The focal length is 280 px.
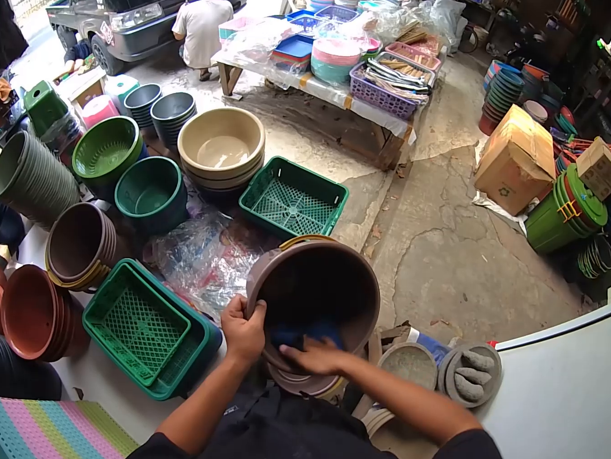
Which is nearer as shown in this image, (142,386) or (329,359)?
(329,359)

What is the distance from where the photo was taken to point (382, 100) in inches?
56.21

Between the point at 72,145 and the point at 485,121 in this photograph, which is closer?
the point at 72,145

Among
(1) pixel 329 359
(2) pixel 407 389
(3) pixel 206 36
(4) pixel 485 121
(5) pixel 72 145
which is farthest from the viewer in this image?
(4) pixel 485 121

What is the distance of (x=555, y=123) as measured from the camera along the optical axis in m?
2.327

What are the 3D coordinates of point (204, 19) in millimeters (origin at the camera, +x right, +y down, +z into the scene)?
(-785, -1606, 1592)

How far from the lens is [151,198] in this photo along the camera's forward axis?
98.5 cm

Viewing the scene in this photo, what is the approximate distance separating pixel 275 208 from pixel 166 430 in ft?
2.813

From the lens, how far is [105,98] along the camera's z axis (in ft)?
3.574

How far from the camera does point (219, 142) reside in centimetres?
102.1

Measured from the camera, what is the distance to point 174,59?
207.0 centimetres

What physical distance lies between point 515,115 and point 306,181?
6.013ft

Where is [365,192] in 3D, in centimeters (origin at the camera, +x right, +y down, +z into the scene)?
(38.6, -23.5, 176.9)

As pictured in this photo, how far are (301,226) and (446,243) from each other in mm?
1096

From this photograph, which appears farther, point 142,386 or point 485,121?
point 485,121

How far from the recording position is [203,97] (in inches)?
82.42

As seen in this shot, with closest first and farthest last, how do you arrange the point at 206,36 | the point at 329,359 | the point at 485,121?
1. the point at 329,359
2. the point at 206,36
3. the point at 485,121

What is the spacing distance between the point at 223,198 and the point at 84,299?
2.269 ft

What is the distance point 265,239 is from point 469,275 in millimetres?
1348

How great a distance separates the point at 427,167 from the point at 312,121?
3.065 feet

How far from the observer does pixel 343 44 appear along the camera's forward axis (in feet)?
4.698

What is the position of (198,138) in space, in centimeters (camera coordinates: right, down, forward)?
(-40.2, -33.9, 95.2)

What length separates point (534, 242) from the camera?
1.648 m
